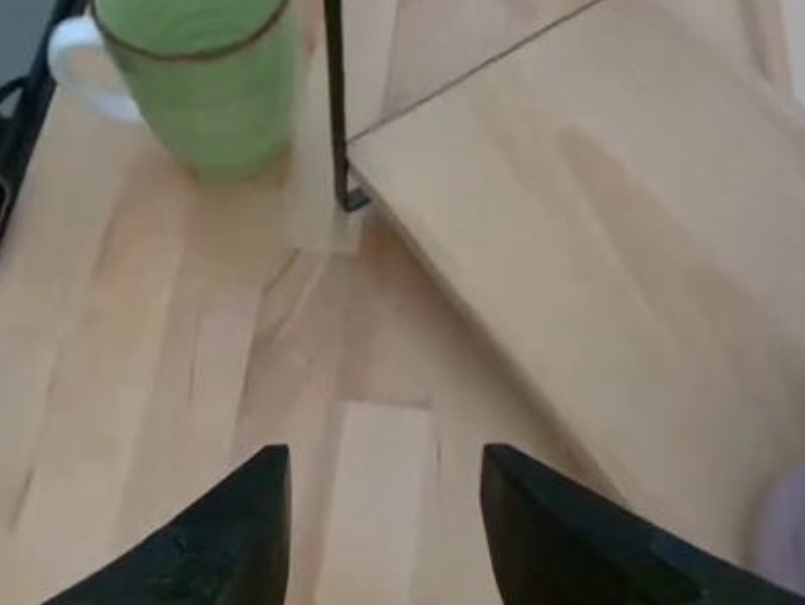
The gripper backs away from the green mug seen at 220,124 by moving to the right.
Along the image's vertical axis, the handle seen at 74,33 is displaced from the green mug seen at 220,124 in this direction: up.
In the image, the sideways direction away from the handle seen at 74,33 for the gripper is right.
